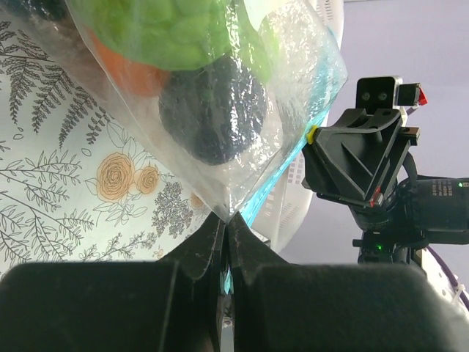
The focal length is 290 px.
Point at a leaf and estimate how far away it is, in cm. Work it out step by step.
Pixel: (114, 130)
Opposite edges: (114, 123), (117, 146)
Size in pixels = sqrt((117 - 114)**2 + (146 - 123)**2) = 23 px
Real size ~ 1.8 cm
Distance from the camera = focal length * real size / size in pixels = 290 * 1.8 / 23 = 22.7 cm
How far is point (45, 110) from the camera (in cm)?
17.0
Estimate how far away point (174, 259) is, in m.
0.080
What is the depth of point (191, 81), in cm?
11.1
